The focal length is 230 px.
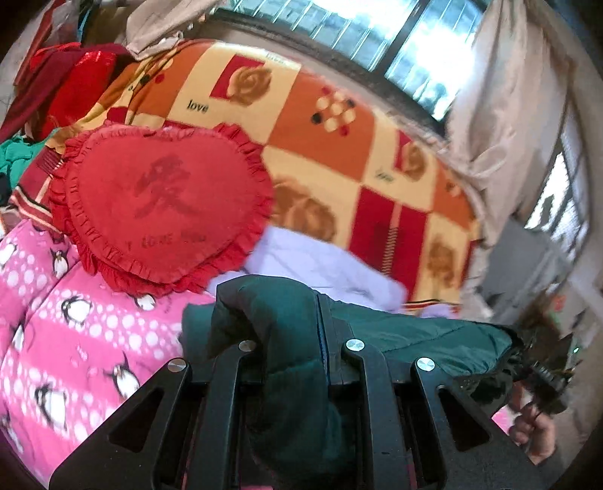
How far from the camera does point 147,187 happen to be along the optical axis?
30.4cm

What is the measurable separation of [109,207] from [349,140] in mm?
548

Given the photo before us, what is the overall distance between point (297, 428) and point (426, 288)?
0.717 metres

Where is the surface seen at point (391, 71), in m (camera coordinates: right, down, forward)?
(0.470, -0.887, 0.860)

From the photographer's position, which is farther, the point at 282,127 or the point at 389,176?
the point at 389,176

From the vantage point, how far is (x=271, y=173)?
510 millimetres

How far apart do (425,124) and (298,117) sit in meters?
0.668

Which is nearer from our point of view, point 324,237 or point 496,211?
point 324,237

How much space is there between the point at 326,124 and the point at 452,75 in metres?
1.093

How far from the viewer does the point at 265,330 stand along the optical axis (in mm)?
91

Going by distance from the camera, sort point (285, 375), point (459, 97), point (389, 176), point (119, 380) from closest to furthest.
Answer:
point (285, 375), point (119, 380), point (389, 176), point (459, 97)

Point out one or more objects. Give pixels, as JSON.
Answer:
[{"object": "dark green padded jacket", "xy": [415, 332]}]

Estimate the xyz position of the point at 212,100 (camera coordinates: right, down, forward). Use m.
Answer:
(-0.205, -0.351, 0.448)

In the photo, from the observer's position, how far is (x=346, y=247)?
561 mm

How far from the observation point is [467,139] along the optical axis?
2.536 ft

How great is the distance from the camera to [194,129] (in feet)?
1.261

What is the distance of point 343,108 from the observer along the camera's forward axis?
532 mm

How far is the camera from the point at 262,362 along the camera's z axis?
83 millimetres
